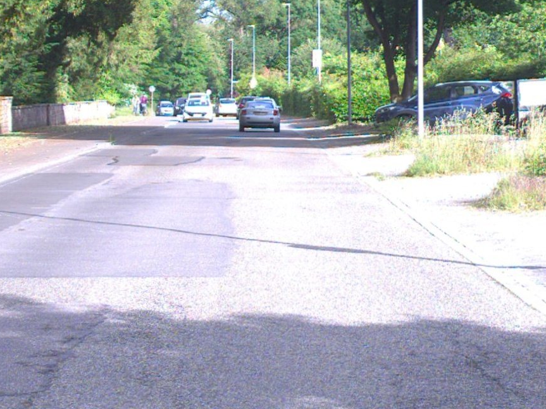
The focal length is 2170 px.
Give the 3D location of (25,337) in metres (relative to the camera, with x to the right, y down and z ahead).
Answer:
(-1.33, 0.71, 11.71)

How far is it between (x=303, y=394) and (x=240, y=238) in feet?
34.0

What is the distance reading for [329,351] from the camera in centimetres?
1145

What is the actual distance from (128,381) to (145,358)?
76 centimetres

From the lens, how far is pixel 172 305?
13753 millimetres

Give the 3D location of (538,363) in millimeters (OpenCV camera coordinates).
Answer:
(1370, 819, 11182)

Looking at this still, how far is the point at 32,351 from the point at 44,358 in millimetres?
316

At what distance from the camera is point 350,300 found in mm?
14299

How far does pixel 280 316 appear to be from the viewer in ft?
43.2

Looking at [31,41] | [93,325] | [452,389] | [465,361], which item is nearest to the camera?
[452,389]

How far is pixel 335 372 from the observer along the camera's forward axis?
10.6 meters

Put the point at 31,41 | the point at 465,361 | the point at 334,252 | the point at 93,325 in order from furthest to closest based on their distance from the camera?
the point at 31,41, the point at 334,252, the point at 93,325, the point at 465,361

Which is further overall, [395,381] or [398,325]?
[398,325]

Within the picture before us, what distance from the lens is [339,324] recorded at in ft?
42.2

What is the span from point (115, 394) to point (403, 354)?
218 centimetres

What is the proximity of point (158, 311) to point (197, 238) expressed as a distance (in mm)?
6686

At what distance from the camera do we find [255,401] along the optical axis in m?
9.47

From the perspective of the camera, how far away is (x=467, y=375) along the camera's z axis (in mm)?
10511

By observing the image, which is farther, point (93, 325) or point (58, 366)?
point (93, 325)

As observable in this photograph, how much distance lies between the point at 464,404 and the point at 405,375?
3.43ft

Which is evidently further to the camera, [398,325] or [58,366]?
[398,325]

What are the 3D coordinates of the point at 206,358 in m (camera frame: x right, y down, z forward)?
(-0.33, 0.77, 10.96)

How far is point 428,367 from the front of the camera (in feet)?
35.4
